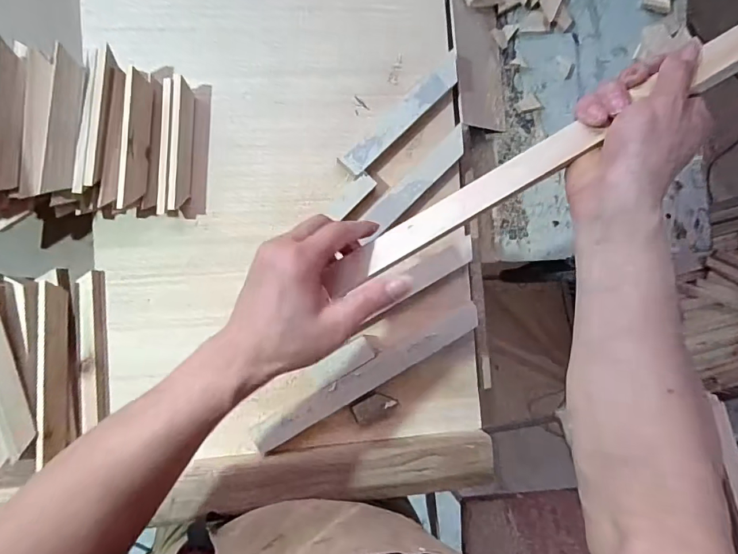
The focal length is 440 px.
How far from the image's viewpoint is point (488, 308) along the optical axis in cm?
140.2

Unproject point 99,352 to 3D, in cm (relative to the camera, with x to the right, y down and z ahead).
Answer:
(-29.1, 8.2, 48.0)

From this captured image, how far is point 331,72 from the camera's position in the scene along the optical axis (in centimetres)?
55.3

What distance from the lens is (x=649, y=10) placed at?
0.679 m

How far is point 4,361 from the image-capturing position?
450 mm

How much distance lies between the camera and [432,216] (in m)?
0.364

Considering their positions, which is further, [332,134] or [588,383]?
[332,134]

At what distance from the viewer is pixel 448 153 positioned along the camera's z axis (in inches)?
21.20

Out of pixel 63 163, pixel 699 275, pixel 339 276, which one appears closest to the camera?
pixel 339 276

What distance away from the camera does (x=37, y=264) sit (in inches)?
19.57

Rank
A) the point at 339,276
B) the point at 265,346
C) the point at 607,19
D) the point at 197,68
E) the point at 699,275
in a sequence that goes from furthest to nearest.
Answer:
the point at 699,275 > the point at 607,19 > the point at 197,68 > the point at 339,276 > the point at 265,346

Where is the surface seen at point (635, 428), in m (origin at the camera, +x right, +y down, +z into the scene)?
(0.185, 0.105, 0.308)

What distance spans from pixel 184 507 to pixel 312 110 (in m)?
0.465

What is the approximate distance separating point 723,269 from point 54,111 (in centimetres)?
152.5

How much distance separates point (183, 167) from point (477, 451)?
45.8 centimetres

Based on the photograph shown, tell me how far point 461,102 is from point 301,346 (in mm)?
404

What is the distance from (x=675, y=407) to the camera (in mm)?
298

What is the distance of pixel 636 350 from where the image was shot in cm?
31.4

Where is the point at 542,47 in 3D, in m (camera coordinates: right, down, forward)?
(0.251, -0.331, 0.642)

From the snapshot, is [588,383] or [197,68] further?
[197,68]

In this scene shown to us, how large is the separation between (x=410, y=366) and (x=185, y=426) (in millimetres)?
271

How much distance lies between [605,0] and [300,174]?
550 millimetres
